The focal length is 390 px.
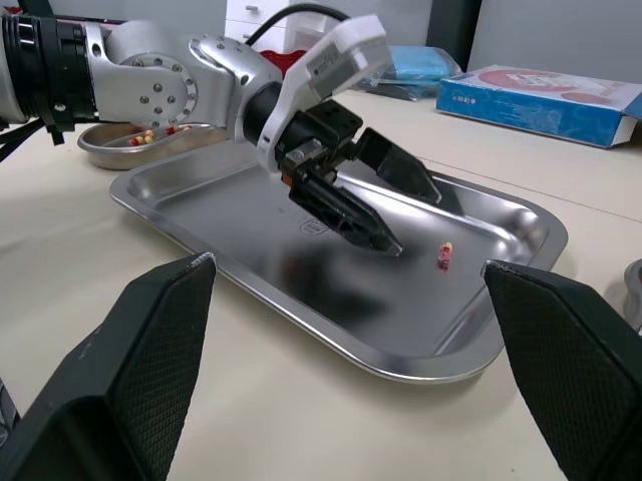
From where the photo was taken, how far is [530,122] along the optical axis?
528mm

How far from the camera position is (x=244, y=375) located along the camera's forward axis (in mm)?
187

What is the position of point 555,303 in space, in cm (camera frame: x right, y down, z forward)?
(4.3, 1.1, 7.3)

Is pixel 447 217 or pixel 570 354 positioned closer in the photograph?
pixel 570 354

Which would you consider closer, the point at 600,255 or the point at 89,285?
the point at 89,285

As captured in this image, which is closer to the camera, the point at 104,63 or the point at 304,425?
the point at 304,425

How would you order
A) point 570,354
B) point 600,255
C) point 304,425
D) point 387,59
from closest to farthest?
point 570,354 → point 304,425 → point 387,59 → point 600,255

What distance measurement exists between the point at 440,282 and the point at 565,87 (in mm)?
472

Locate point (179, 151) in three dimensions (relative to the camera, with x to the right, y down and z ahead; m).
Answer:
(-0.149, -0.094, 0.405)

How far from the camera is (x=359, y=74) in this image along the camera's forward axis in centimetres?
21.7

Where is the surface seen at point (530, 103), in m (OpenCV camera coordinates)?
(0.278, -0.186, 0.520)

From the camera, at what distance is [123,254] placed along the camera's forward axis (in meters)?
0.270

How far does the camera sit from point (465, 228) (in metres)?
0.308

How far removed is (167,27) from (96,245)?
0.514ft

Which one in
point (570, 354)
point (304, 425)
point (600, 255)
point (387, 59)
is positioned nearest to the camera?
point (570, 354)

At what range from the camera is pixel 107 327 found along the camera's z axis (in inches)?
2.52

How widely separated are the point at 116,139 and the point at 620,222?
20.05 inches

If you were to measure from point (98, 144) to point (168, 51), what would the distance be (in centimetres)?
23.2

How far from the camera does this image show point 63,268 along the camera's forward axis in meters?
0.255

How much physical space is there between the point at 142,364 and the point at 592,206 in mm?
396

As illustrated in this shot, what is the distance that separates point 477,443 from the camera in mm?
159

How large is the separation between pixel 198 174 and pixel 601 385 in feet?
1.143

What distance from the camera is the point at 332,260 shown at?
0.892 feet
